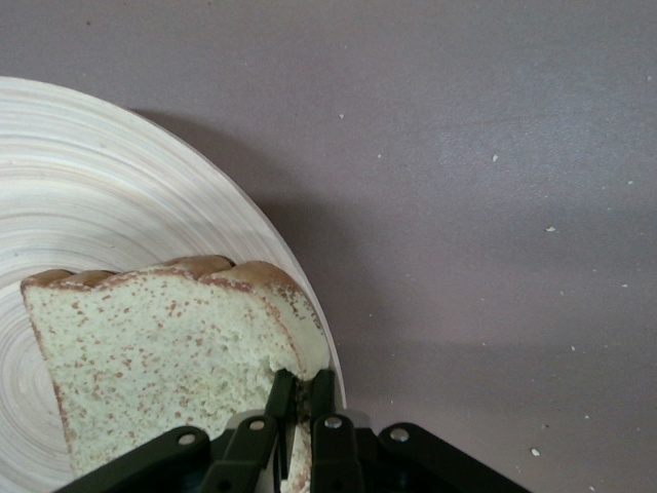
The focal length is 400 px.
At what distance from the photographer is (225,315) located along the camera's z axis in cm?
15.6

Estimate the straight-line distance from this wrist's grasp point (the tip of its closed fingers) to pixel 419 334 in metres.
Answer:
0.07

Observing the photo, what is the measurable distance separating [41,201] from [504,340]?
0.764 ft

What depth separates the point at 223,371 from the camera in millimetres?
165

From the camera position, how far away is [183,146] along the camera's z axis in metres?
0.16

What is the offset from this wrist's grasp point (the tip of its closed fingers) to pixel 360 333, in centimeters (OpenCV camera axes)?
(2.6, -1.6, 4.1)

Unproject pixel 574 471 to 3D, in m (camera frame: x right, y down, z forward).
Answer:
(0.129, 0.119, 0.209)

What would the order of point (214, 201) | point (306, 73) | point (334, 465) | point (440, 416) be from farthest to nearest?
point (440, 416), point (306, 73), point (214, 201), point (334, 465)

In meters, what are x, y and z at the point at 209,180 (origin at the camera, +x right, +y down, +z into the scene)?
(-0.050, -0.028, 0.163)

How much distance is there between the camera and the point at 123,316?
165 millimetres

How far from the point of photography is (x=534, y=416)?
0.21 m

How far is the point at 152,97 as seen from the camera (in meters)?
0.19

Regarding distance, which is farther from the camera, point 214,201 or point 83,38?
point 83,38

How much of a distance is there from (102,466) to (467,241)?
0.17m

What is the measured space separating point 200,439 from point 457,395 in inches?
5.62

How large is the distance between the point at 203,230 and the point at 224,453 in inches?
3.75

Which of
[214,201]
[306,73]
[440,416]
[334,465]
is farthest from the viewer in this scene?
[440,416]

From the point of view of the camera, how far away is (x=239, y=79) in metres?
0.19

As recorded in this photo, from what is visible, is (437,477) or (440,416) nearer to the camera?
(437,477)

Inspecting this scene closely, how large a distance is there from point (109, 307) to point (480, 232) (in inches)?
6.73

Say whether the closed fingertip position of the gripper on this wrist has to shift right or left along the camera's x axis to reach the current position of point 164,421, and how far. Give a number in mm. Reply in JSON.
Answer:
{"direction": "left", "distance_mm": 64}

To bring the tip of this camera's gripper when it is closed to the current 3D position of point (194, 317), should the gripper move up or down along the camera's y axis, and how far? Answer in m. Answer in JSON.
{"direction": "up", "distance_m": 0.032}

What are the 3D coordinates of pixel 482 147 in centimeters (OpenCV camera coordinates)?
(7.2, -4.8, 18.7)

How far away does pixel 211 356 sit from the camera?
0.16 metres

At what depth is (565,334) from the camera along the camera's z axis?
198 millimetres

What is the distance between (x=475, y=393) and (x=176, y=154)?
0.606 ft

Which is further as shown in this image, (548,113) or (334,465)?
(548,113)
